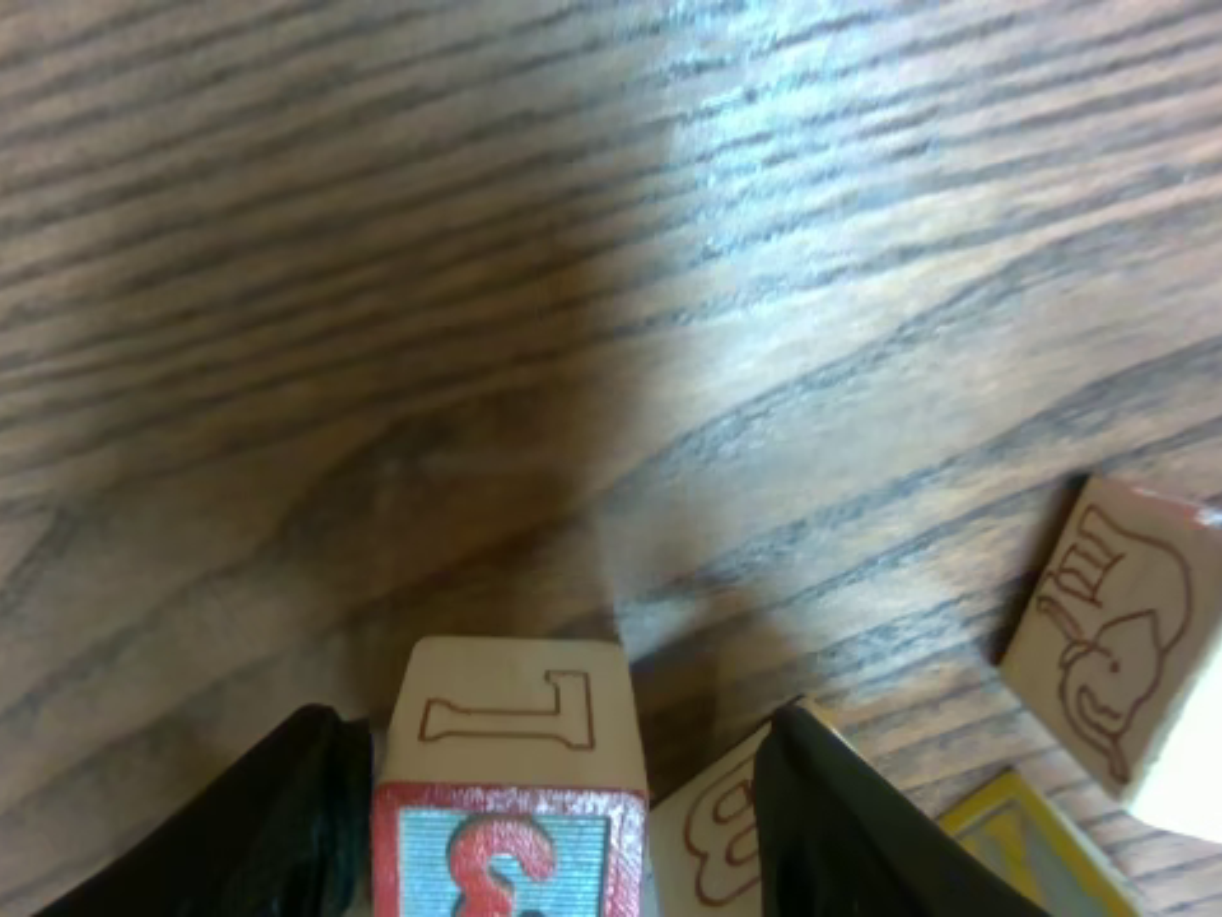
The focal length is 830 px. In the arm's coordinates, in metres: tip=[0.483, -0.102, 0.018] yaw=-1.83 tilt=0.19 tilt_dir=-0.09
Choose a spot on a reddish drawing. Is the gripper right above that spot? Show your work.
Reddish drawing: pixel (1123, 627)
Going straight down, the gripper lands at: (526, 752)
Gap right in the image ≈ 0.067 m
Gap up in the image ≈ 0.016 m
Image right, in the arm's axes = (cos(yaw), sin(yaw)) = (cos(-1.83), sin(-1.83)) = (-0.256, -0.967)
Image up, in the arm's axes = (-sin(yaw), cos(yaw)) = (0.967, -0.256)
Move = gap right * image right + gap up * image up = 0.067 * (-0.256, -0.967) + 0.016 * (0.967, -0.256) = (-0.002, -0.069) m
Goal = tip + move = (0.483, -0.102) + (-0.002, -0.069) = (0.481, -0.171) m
Distance to move = sqrt((-0.002)^2 + (-0.069)^2) = 0.069 m
Lined up (within 0.02 m)? 0.069 >= 0.02, so no
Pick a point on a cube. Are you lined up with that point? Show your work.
Cube: pixel (1174, 666)
Going straight down, the gripper lands at: (526, 752)
Gap right in the image ≈ 0.067 m
Gap up in the image ≈ 0.016 m
Image right, in the arm's axes = (cos(yaw), sin(yaw)) = (cos(-1.83), sin(-1.83)) = (-0.256, -0.967)
Image up, in the arm's axes = (-sin(yaw), cos(yaw)) = (0.967, -0.256)
Move = gap right * image right + gap up * image up = 0.067 * (-0.256, -0.967) + 0.016 * (0.967, -0.256) = (-0.002, -0.069) m
Goal = tip + move = (0.483, -0.102) + (-0.002, -0.069) = (0.481, -0.171) m
Distance to move = sqrt((-0.002)^2 + (-0.069)^2) = 0.069 m
Lined up (within 0.02 m)? 0.069 >= 0.02, so no
